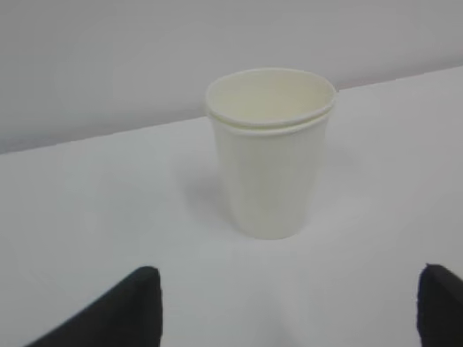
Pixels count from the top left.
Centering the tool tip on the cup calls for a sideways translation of 0.4 inches left.
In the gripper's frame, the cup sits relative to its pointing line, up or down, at 0.3 inches up.
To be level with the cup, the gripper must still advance 4.5 inches.
